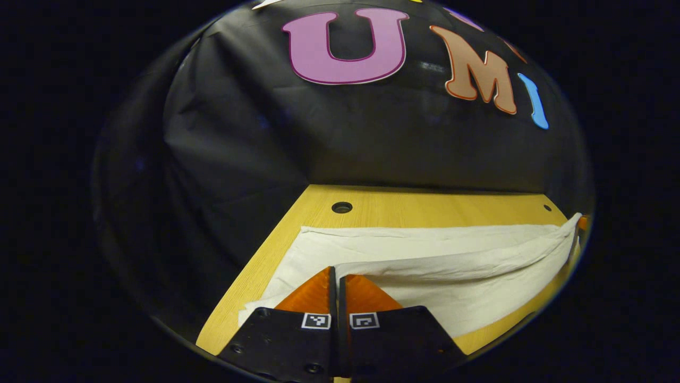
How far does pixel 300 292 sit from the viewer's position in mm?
92

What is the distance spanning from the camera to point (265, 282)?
0.665 feet

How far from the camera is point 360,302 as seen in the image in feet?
0.26

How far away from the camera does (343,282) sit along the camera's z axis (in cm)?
10.7

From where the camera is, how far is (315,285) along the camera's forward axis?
0.10 m

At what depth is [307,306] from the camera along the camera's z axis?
75mm

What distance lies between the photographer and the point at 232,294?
0.17 meters

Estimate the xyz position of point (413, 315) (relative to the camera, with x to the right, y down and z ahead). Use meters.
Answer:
(0.036, 0.065, 0.055)

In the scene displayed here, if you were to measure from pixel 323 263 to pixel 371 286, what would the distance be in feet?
0.50

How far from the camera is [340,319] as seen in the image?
2.54 inches

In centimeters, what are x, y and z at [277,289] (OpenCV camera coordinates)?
(-8.4, 14.7, 19.0)

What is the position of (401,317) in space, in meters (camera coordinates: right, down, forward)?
(0.029, 0.065, 0.055)

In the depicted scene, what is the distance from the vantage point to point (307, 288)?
0.10 meters
